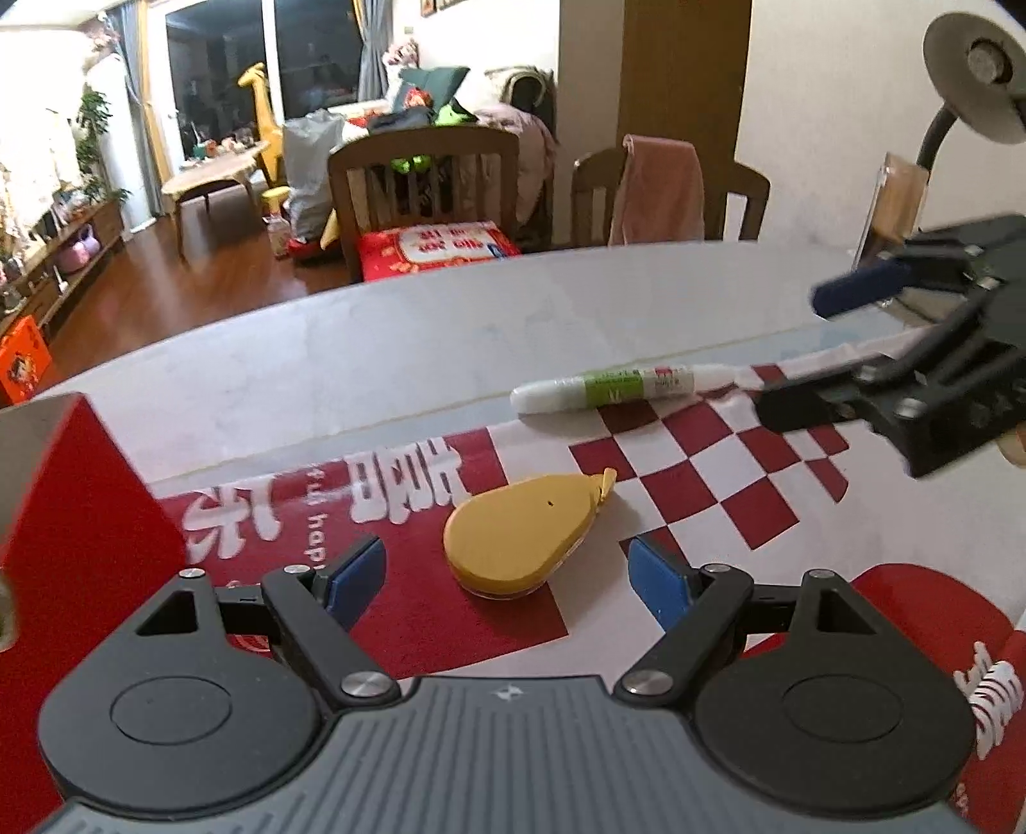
Question: Which is nearer to us in this shot, the white-capped glue stick at (x=639, y=383) or the pink towel at (x=660, y=198)? Tell me briefly.
Answer: Closer: the white-capped glue stick

Question: What would the yellow pear-shaped toy at (x=504, y=539) measure tip to tip? Tell me briefly.
Answer: It comes to about 6.7 cm.

Question: How far does the camera sit from the red-and-white cloth at (x=753, y=499)? Tell me briefly.
Answer: The camera is 22.2 cm from the red-and-white cloth at (x=753, y=499).

